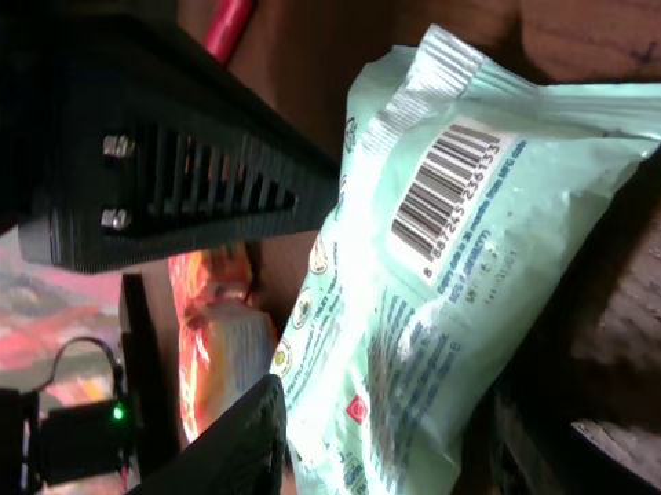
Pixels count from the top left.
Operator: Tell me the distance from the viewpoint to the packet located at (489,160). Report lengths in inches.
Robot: 3.1 inches.
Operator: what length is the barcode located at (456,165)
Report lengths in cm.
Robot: 2.7 centimeters.
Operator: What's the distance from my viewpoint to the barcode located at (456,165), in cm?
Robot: 8.3 centimeters.
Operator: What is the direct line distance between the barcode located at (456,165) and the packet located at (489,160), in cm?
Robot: 0.7 centimeters.
